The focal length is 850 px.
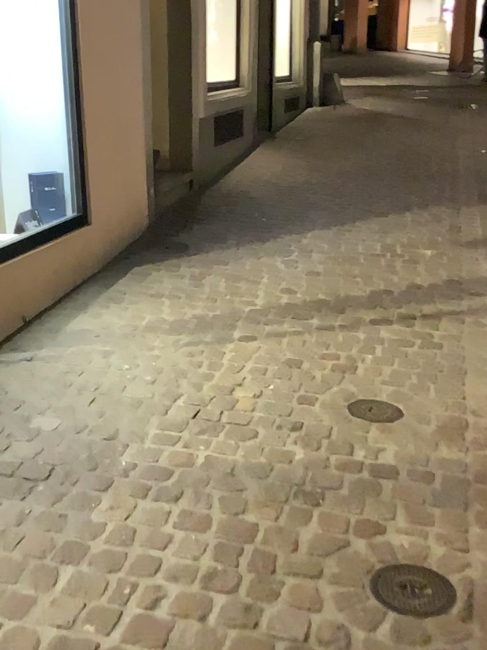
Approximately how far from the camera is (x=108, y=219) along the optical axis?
4743 mm

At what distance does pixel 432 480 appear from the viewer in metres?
2.54

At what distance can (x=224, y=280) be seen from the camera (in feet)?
14.4

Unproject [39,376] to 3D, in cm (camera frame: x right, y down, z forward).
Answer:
(-77, 19, 318)

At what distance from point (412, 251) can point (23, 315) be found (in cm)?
227

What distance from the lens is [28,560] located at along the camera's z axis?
2.11 metres

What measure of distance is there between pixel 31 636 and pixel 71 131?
9.82 ft

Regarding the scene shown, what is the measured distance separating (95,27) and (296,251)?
64.7 inches

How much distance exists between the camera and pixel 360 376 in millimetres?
3229

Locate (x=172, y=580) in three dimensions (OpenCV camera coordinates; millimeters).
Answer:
(-174, 621, 2068)

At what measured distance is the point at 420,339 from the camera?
357 centimetres

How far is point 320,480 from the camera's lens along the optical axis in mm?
2527

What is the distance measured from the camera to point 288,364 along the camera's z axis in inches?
131

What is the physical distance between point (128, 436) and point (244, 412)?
43 centimetres

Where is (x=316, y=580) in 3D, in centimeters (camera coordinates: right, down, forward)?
(18, 62, 208)

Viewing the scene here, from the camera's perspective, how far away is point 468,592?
2057 millimetres
